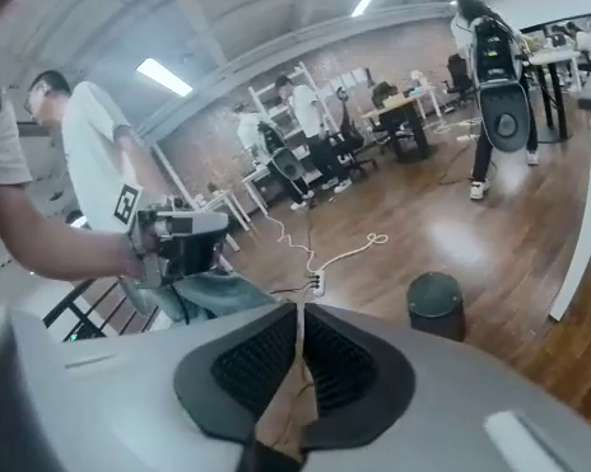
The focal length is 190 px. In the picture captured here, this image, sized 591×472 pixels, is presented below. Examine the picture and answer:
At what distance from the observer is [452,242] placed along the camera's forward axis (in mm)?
868

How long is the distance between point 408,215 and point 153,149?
4001mm

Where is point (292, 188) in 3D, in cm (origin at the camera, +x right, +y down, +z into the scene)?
(-4.9, -68.6, 273.9)

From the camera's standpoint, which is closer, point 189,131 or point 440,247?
point 440,247

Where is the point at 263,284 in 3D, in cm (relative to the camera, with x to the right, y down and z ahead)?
(-26.9, 40.3, 157.5)

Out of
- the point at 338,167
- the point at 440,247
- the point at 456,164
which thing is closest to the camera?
the point at 440,247

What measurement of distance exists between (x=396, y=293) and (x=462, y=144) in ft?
6.18

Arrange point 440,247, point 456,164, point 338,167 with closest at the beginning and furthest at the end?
point 440,247, point 456,164, point 338,167

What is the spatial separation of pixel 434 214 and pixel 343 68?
3395mm

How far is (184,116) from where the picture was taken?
2705 millimetres

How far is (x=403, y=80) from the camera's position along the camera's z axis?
9.230 ft

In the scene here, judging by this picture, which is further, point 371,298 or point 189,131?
point 189,131

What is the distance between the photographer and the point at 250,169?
3328 millimetres

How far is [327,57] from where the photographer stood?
8.702 ft

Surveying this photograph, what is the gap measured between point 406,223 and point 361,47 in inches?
150.16

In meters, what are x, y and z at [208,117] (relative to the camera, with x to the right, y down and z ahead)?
(-1.573, -2.065, 2.881)

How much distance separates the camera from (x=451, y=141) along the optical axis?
1674mm

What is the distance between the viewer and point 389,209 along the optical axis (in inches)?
56.82

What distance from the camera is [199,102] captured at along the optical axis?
8.752ft

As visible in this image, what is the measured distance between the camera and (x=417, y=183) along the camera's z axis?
148.2 cm

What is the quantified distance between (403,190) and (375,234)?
606mm

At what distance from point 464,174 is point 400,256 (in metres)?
0.96
